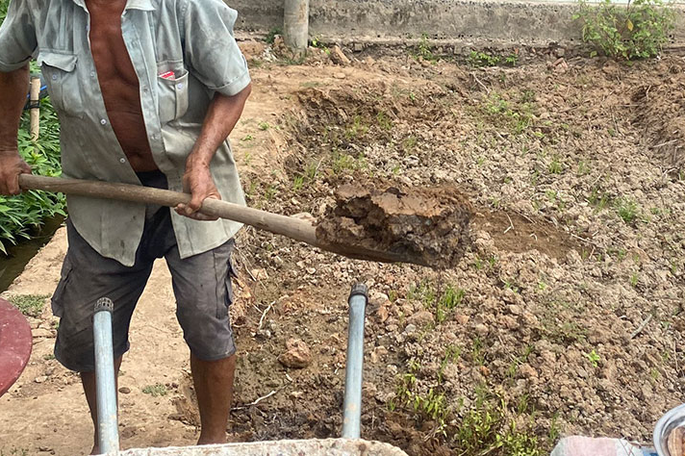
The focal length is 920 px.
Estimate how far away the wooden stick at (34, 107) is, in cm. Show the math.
Edge pixels: (34, 73), (33, 140)
Physical size ≈ 24.7 cm
Size in the image = √((34 − 33)² + (140 − 73)²) = 67 px
Distance = focal length × physical size ÷ size in the image = 920 × 24.7 ÷ 67 = 339.2 cm
